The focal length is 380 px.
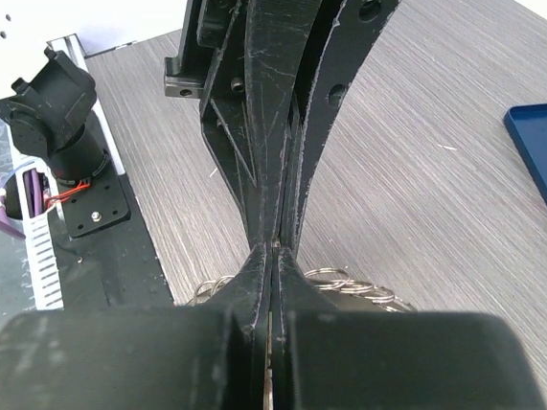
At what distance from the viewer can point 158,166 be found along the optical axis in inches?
18.79

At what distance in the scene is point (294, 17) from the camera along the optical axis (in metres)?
0.121

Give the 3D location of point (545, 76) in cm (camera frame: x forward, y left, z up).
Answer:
(53.2, -39.4, 18.7)

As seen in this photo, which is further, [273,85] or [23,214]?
[23,214]

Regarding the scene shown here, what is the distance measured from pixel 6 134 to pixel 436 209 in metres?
0.566

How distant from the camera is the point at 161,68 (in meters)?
0.585

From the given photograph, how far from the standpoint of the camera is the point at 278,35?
0.408 ft

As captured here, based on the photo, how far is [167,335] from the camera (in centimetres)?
3.3

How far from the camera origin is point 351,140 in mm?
484

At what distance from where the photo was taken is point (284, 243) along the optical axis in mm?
168

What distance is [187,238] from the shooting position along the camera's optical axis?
1.375 feet

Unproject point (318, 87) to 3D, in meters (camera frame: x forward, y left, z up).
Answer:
(0.143, -0.017, 0.045)

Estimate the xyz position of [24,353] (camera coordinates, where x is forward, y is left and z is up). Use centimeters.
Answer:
(3.2, 2.1, -1.3)

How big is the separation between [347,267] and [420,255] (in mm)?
79

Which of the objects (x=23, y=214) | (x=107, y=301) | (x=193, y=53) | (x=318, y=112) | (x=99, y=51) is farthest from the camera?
(x=99, y=51)

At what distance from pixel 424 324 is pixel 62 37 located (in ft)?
2.530

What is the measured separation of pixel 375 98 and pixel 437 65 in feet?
0.402

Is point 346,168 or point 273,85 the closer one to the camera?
point 273,85

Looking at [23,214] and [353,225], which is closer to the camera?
[353,225]

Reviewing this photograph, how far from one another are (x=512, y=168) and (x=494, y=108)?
0.337ft

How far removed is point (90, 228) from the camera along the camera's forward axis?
42.4cm

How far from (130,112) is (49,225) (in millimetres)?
192

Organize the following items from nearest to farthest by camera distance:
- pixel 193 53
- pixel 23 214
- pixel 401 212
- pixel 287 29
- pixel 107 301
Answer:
pixel 287 29 → pixel 193 53 → pixel 107 301 → pixel 401 212 → pixel 23 214
